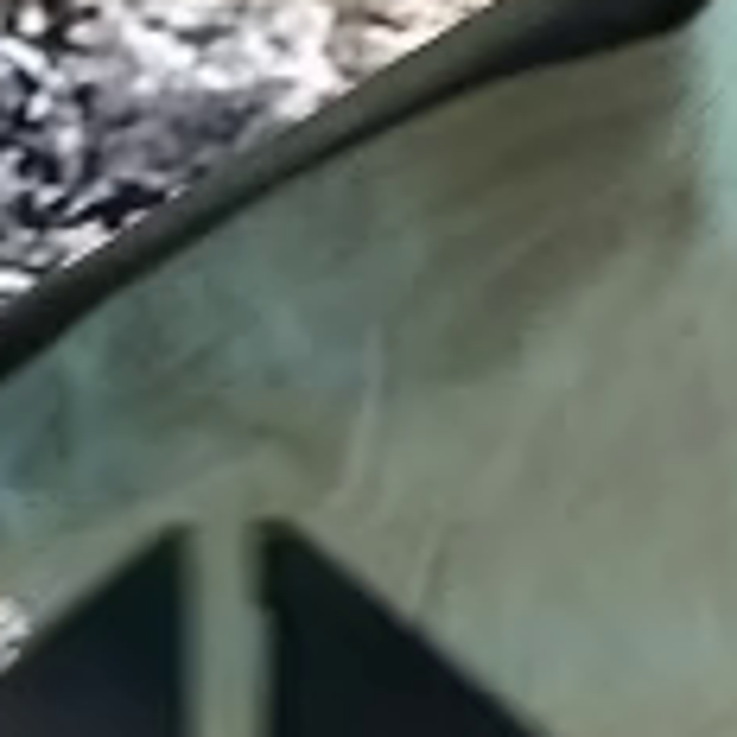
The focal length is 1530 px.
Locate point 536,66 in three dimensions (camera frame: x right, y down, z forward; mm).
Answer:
(18, -32, 164)

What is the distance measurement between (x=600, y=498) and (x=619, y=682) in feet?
0.16

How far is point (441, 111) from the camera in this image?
0.16 meters

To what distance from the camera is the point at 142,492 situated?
176mm

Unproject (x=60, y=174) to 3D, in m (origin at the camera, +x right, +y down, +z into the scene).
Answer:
(-0.032, -0.020, 0.158)

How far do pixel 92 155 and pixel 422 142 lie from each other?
0.114 ft

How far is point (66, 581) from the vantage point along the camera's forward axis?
17.9 cm

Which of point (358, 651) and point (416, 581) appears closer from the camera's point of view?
point (358, 651)

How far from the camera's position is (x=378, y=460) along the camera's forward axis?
7.52 inches

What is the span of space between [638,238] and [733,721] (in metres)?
0.12

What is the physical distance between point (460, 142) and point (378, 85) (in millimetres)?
11

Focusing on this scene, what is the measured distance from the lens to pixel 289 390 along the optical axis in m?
0.18

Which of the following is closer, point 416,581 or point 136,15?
point 136,15

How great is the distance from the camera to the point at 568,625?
0.23m

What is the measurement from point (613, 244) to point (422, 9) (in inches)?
1.56

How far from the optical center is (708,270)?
19.7 centimetres

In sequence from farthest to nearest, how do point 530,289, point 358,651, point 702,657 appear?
point 702,657 > point 530,289 > point 358,651

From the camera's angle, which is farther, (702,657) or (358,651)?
(702,657)

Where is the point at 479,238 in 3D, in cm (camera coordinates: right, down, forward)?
(1.3, -1.5, 17.5)

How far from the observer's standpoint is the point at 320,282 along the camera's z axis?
0.552 ft

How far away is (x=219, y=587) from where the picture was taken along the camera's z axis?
0.19 meters

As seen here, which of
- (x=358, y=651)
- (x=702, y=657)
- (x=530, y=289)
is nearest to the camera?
(x=358, y=651)

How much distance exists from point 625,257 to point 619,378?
0.068ft
